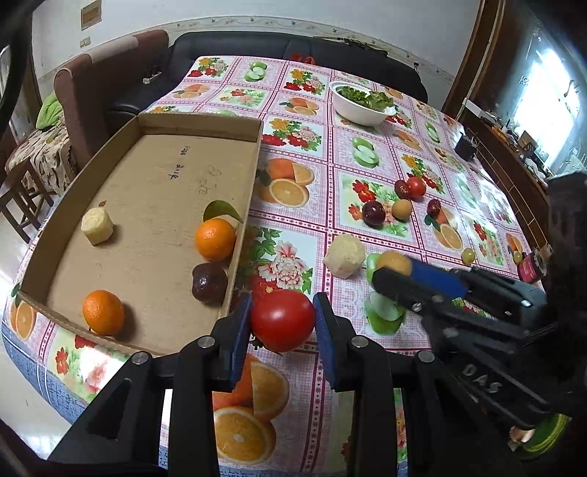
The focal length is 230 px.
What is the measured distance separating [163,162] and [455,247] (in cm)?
41.4

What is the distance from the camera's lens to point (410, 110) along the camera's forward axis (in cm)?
48.2

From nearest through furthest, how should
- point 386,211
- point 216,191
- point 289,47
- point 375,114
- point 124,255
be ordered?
point 124,255, point 216,191, point 386,211, point 375,114, point 289,47

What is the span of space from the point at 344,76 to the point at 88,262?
65.8 centimetres

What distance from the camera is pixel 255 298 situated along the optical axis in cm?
18.0

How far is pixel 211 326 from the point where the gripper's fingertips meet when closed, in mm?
65

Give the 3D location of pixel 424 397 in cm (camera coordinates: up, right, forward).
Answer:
(-4.8, 4.3, 4.6)

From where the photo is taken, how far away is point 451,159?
412 mm

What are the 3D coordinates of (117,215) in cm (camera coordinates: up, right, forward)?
(2.7, -17.6, 19.5)

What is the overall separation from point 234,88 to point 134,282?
453 mm

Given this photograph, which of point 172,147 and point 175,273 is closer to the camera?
point 175,273

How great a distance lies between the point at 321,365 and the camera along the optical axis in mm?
154

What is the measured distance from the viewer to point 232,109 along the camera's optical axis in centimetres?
35.7

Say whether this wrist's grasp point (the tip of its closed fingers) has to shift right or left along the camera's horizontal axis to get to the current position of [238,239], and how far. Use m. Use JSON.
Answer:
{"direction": "left", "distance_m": 0.033}

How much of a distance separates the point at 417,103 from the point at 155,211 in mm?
725

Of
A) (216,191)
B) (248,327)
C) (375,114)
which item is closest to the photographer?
(248,327)

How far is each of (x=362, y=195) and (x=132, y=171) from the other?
300mm

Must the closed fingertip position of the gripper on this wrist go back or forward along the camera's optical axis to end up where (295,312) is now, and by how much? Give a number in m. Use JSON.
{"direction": "back", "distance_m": 0.028}

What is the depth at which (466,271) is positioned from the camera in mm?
125

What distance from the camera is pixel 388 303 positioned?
19.3cm

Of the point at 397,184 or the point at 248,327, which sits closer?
the point at 248,327

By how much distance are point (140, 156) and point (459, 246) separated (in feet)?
1.545

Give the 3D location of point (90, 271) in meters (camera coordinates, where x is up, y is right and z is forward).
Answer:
(-0.029, -0.182, 0.155)

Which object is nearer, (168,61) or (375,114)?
(375,114)

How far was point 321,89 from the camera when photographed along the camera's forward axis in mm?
448

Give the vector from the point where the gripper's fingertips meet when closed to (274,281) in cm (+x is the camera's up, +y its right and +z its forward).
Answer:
(0.0, -0.6, 6.1)

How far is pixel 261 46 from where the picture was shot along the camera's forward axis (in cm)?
104.5
